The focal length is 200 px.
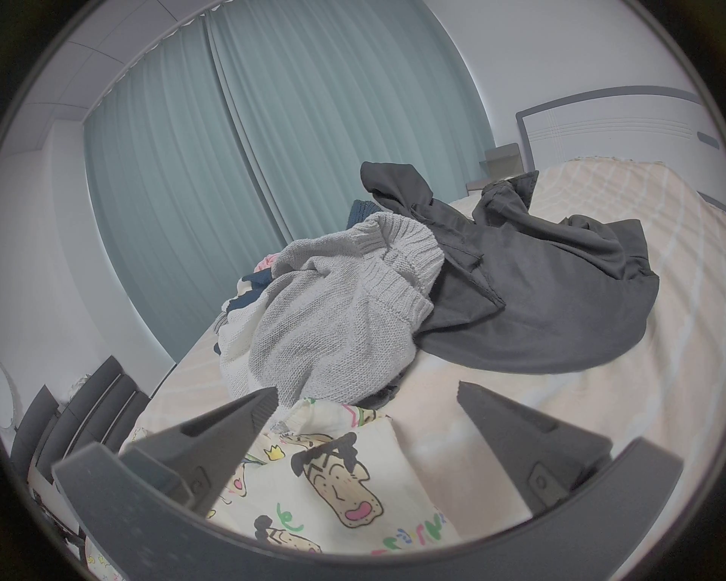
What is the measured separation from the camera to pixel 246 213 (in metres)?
1.103

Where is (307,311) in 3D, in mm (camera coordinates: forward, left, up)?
(181, 52, -20)

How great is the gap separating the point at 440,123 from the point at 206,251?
185.8 cm

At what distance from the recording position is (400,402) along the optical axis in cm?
15.2

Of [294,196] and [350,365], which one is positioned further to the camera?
[294,196]

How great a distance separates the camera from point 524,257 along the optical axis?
0.497 feet

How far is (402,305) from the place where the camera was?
15.2cm

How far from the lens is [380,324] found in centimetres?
14.9

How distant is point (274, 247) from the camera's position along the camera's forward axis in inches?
47.87

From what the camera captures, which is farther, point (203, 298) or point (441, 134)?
point (203, 298)

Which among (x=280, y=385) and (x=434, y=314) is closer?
(x=280, y=385)

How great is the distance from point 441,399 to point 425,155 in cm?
144.1

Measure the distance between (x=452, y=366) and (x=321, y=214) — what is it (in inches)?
47.13

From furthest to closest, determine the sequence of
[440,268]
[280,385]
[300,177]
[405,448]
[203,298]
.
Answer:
1. [203,298]
2. [300,177]
3. [440,268]
4. [280,385]
5. [405,448]

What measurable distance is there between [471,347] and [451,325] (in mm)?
28

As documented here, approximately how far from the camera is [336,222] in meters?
1.212

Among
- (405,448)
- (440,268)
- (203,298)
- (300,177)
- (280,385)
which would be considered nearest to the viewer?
(405,448)

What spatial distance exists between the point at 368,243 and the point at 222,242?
1378mm

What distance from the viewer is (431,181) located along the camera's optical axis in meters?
1.210

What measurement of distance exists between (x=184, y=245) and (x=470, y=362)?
5.607 ft

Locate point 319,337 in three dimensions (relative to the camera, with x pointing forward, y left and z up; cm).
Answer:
(15.9, 3.6, -4.0)

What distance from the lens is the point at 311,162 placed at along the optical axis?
1.041 meters

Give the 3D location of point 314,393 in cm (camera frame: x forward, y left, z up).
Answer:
(13.3, 3.5, -7.6)
